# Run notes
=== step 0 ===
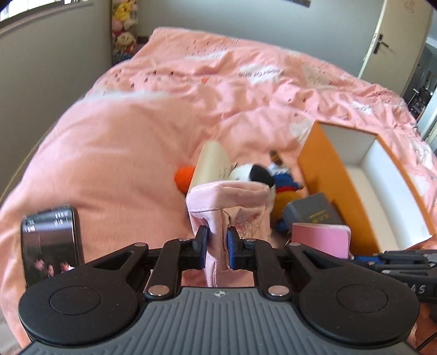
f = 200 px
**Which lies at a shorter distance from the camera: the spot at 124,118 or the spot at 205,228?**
The spot at 205,228.

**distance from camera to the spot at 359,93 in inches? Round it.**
35 in.

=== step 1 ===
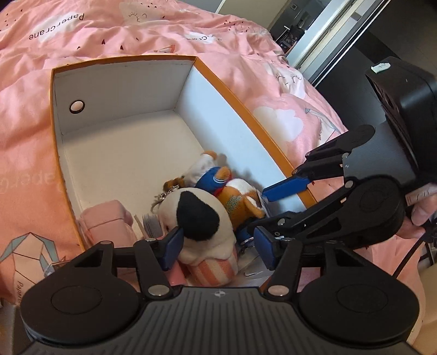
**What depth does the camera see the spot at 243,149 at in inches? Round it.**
11 in.

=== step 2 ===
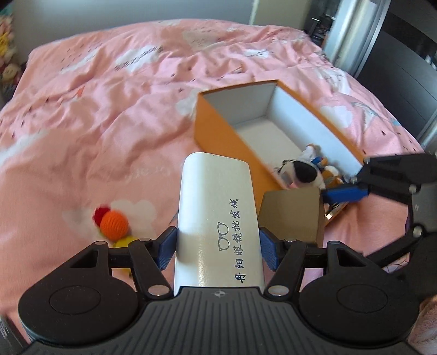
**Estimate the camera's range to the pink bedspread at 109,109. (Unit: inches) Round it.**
15 in.

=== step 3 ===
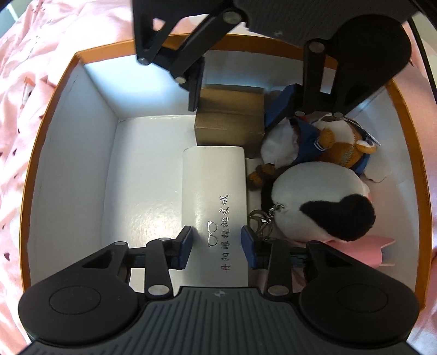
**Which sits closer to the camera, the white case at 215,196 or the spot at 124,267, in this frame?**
The spot at 124,267.

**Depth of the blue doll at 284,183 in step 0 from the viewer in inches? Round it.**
13 in.

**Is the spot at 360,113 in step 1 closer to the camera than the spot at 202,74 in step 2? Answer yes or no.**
No.

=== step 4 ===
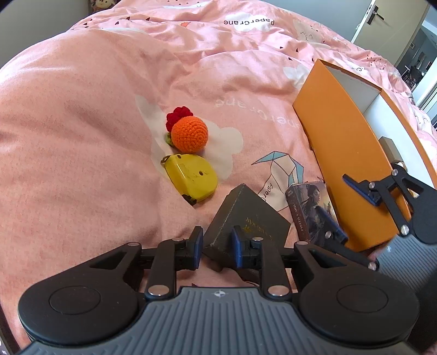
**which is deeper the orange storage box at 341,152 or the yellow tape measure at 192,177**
The orange storage box.

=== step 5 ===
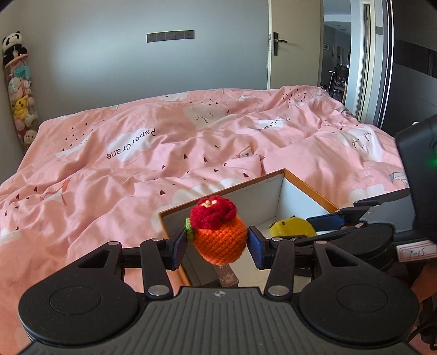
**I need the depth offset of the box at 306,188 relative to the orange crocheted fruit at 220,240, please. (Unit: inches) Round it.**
6 in.

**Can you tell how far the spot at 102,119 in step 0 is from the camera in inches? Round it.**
9 in.

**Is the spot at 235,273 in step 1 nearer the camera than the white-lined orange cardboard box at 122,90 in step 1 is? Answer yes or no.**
Yes.

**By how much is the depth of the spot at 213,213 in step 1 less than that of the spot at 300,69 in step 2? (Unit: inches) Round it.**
16 in.

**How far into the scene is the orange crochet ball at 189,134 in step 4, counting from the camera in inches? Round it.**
8 in.

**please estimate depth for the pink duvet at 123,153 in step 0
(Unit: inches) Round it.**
9 in.

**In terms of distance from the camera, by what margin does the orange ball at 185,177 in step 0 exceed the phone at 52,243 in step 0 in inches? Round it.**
7 in.

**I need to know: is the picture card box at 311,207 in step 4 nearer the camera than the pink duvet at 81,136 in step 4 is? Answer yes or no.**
No.

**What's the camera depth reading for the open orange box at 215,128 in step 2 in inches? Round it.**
13 in.

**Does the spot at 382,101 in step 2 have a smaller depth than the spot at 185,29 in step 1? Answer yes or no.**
No.

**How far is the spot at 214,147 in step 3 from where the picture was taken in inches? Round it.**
6 in.

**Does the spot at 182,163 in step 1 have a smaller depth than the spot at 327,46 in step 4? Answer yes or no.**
Yes.

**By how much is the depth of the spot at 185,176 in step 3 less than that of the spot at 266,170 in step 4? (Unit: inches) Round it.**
4 in.

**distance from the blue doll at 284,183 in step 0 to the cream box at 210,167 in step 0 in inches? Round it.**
5 in.

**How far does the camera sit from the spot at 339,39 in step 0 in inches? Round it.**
55 in.

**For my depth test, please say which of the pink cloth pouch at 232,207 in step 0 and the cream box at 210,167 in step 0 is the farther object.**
The cream box.

